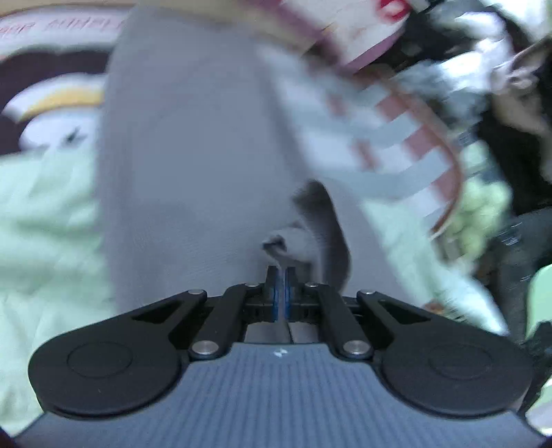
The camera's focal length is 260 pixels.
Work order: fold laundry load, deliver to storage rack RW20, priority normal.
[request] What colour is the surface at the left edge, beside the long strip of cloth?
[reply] Pale green
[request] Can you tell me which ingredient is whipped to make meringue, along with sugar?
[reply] Egg whites
[request] How much distance separates the camera from the spot at (457, 158) in cm?
[reply] The depth is 44.1 centimeters.
[request] Tell me the distance between the camera and the spot at (253, 249). I need it in cm.
[reply] About 21.3 centimeters.
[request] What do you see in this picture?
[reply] A close, blurry view past a dark gripper shows a long piece of grey fabric with a bunched fold, lying on a pale green surface among other patterned fabrics.
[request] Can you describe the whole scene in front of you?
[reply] Your dark two-sided gripper is at the bottom of the view, in front of a long grey piece of fabric with a raised, bunched fold. The fabric lies on a pale green surface, with colourful and patterned cloth-like items around it. On the right there is a dark area with pale spots, and much of the view is out of focus.
[request] Please compare the point at (193, 155) and the spot at (157, 200) and say which is nearer to the camera.
[reply] The spot at (157, 200), I think.
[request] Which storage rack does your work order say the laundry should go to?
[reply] RW20
